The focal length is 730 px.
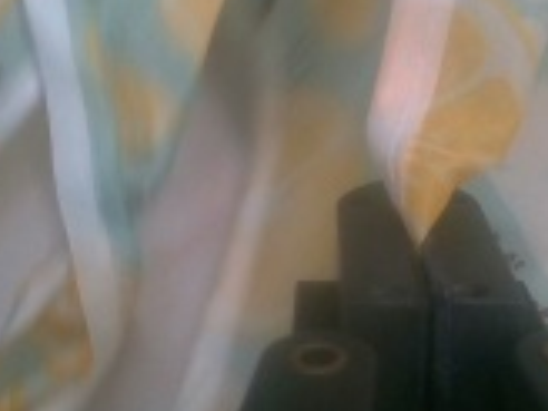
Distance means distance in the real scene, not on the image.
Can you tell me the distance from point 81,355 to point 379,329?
0.397 ft

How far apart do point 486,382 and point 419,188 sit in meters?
0.029

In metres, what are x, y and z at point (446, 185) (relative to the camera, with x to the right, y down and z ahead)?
(0.025, -0.003, 0.102)

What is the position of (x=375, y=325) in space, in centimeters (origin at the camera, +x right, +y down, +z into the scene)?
(1.1, 1.3, 7.7)

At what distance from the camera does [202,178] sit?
185mm

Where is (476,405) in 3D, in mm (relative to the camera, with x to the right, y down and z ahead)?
(21, 21, 75)

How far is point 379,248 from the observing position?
0.290 feet

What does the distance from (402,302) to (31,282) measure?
5.24 inches

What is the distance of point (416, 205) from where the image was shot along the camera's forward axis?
3.74 inches

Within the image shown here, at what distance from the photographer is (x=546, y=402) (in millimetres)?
63

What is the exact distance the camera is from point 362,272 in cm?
8.3

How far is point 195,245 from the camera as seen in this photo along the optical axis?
0.184 meters

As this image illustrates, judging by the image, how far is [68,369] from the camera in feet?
0.596

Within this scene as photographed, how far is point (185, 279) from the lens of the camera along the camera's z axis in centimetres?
18.3

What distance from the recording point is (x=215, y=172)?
0.186 m
